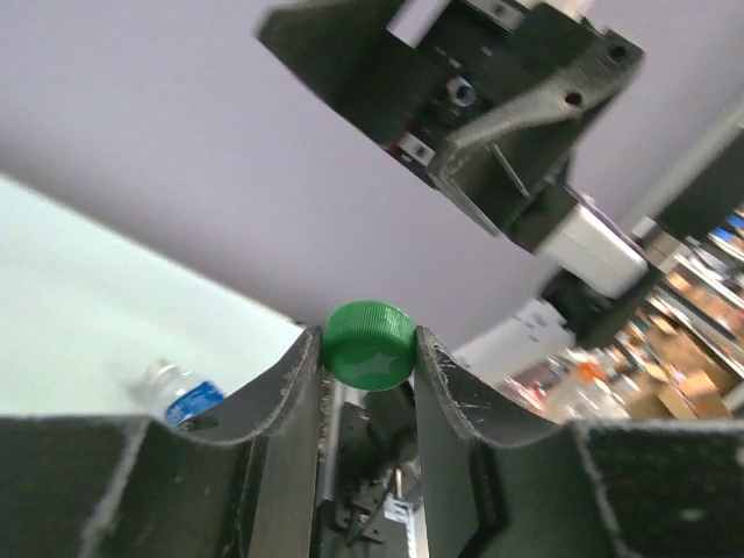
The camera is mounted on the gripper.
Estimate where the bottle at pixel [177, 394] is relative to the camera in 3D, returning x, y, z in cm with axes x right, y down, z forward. (-21.5, 12.1, 48.8)
